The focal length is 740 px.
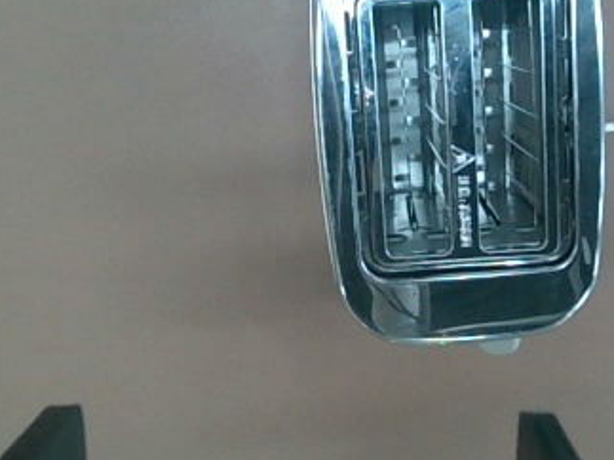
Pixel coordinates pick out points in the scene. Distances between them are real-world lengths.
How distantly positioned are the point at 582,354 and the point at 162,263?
0.353m

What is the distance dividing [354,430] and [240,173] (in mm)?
239

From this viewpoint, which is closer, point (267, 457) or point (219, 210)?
point (219, 210)

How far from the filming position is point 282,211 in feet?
1.947

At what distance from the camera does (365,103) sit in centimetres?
38.6

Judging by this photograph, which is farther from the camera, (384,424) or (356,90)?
(384,424)

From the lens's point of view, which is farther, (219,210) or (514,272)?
(219,210)

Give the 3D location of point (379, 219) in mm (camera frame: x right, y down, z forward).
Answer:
(40, -6, 403)

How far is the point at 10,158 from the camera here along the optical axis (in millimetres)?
599

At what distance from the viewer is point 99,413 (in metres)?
0.654

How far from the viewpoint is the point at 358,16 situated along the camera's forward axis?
375mm

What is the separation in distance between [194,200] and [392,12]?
0.872 ft

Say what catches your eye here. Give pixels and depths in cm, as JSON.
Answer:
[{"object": "toaster", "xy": [457, 158], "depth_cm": 38.8}]

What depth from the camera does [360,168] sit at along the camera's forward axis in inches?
15.54

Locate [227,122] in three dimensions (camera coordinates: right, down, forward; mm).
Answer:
(-62, -85, 577)

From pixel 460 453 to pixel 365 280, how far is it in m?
0.294

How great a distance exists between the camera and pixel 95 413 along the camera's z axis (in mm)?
655

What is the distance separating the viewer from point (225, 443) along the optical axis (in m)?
0.653
